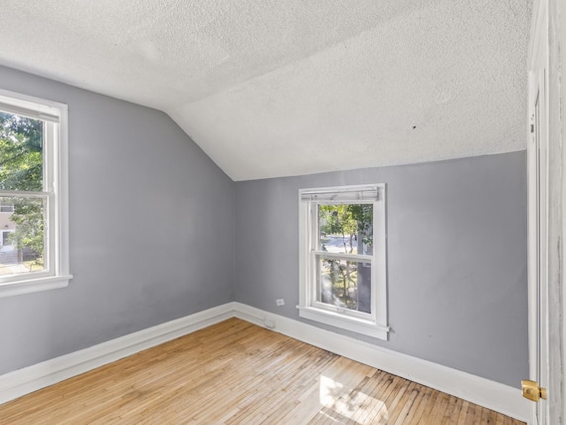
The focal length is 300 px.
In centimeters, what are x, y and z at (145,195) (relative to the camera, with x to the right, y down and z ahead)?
(-137, -17, 291)

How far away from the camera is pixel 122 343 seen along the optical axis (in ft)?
8.87

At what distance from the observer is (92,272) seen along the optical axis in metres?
2.54

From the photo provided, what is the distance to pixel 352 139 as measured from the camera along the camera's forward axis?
2.52 metres

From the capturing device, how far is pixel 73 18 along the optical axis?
1579 millimetres

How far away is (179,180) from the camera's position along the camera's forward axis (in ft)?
10.6

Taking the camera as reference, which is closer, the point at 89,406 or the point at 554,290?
the point at 554,290

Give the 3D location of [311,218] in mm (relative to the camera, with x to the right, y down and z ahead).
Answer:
(305, 63, 3221)

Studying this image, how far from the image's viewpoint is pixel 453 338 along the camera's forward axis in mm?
2306

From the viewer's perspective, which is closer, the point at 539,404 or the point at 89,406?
the point at 539,404

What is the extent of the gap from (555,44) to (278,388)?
8.18 feet

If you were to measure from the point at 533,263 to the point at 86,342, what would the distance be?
312cm

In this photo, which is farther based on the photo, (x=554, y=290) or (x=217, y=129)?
(x=217, y=129)

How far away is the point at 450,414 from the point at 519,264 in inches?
44.0

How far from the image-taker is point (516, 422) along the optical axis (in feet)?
6.65

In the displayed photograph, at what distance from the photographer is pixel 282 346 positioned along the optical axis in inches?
119

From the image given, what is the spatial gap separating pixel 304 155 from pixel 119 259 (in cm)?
201

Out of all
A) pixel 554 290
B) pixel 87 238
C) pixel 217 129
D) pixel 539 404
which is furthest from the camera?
pixel 217 129

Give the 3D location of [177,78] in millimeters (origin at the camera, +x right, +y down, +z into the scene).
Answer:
(-823, -1045, 2284)

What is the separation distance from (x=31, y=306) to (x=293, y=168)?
8.37ft

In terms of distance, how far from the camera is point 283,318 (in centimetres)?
335

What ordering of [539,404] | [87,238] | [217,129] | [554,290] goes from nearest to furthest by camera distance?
[554,290]
[539,404]
[87,238]
[217,129]

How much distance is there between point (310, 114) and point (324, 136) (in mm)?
257
